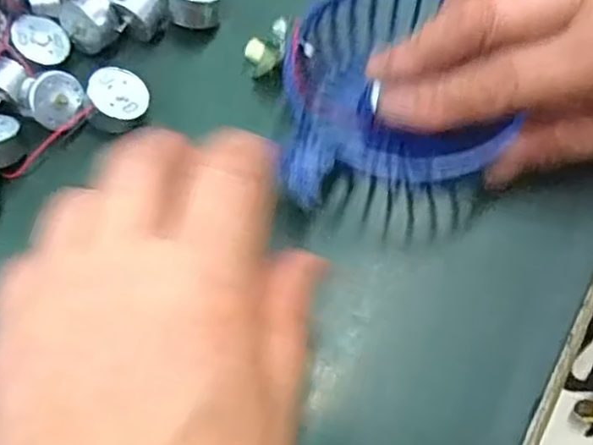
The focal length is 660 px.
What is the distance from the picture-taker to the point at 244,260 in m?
0.15

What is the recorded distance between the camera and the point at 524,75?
0.23 metres

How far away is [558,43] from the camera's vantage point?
0.22m

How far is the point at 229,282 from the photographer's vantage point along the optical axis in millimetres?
148

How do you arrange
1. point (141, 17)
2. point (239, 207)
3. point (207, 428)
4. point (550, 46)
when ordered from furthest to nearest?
1. point (141, 17)
2. point (550, 46)
3. point (239, 207)
4. point (207, 428)

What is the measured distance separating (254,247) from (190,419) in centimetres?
4.1

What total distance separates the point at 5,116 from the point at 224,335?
17.7 cm

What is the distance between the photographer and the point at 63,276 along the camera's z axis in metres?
0.15

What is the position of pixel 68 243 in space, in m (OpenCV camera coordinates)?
(-0.057, 0.005, 0.163)

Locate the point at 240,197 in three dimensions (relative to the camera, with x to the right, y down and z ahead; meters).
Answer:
(-0.014, -0.006, 0.161)

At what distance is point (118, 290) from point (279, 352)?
49 millimetres

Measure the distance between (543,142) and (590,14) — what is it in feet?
0.15

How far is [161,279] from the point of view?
146mm

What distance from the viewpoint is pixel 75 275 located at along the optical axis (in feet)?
0.50

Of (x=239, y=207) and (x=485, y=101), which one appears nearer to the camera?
(x=239, y=207)

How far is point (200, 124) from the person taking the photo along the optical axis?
10.98 inches

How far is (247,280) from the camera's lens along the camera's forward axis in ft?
0.49

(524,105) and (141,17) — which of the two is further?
(141,17)

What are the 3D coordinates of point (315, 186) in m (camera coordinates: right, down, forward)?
(0.007, -0.013, 0.239)

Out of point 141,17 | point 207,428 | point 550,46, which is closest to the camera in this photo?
point 207,428

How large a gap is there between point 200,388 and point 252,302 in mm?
22

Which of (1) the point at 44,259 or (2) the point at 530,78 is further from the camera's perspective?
(2) the point at 530,78

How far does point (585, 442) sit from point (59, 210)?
0.752 ft
